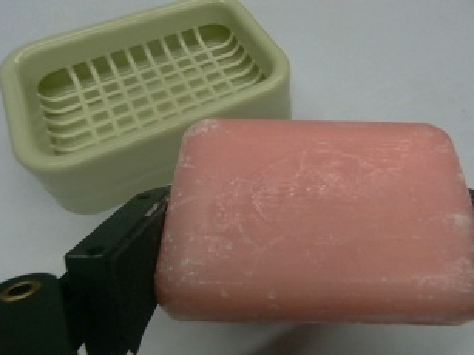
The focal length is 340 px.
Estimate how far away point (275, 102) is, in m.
0.156
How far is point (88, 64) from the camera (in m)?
0.173
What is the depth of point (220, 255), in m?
0.070
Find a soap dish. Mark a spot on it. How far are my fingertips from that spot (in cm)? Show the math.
Where the fingertips would meet: pixel (309, 207), depth ≈ 11.4 cm
Soap dish: pixel (139, 93), depth ≈ 17.2 cm
Forward = object depth − fingertip depth = 17.2 − 11.4 = 5.8 cm
Right of the fingertips ≈ -8.2 cm
Down from the fingertips ≈ -5.5 cm
Straight-line distance = √(forward² + right² + down²) = √(5.8² + (-8.2)² + (-5.5)²) = 11.5 cm
